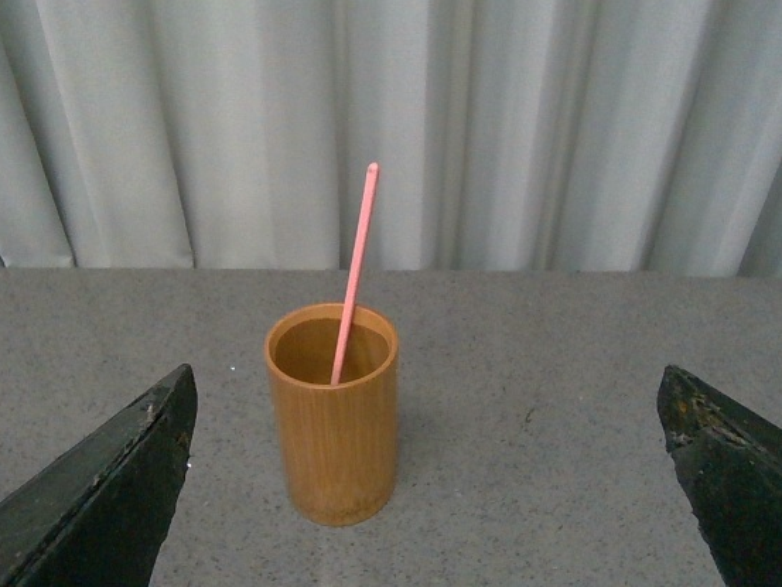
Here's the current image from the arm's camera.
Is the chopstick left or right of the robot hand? left
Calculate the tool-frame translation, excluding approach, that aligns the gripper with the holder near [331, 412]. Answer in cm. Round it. left by 3cm / down by 17cm
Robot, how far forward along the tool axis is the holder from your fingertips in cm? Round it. around 16cm
